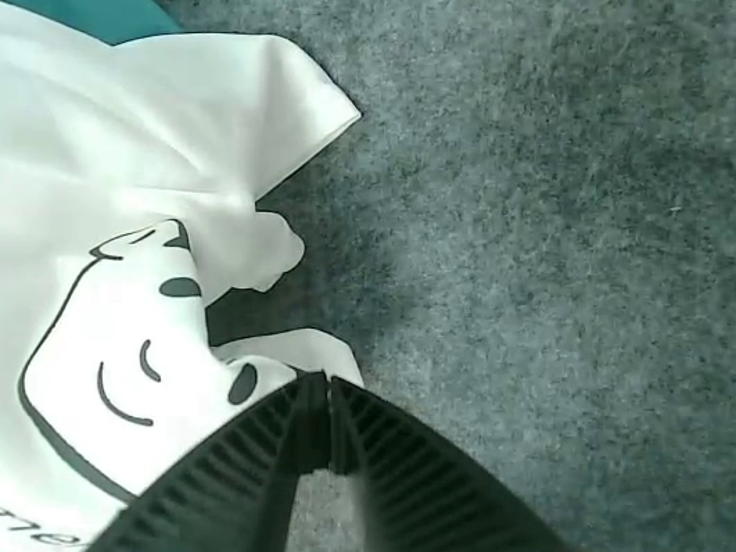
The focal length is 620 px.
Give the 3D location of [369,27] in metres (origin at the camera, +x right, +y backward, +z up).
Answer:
(0.001, -0.236, 0.093)

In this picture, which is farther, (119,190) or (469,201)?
(469,201)

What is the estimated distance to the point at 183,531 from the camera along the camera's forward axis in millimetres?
84

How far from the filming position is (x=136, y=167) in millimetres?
170

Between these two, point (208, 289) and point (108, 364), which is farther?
point (208, 289)

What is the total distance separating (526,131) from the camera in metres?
0.233

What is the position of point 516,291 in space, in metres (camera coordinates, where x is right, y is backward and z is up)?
(0.056, -0.239, -0.006)

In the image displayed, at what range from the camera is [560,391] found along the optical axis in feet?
0.788

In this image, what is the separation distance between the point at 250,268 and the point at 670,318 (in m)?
0.155

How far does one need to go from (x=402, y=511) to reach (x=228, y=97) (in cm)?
15.9

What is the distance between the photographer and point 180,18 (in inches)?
9.57

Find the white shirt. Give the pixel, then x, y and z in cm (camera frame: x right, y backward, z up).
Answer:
(89, 228), at (-7.9, -17.9, 1.4)

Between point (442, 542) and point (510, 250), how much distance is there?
0.166 m

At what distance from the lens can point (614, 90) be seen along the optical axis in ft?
0.752

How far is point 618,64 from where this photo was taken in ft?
0.749

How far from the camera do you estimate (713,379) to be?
0.234 metres

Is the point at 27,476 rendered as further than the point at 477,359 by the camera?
No

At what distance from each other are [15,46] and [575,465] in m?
0.229
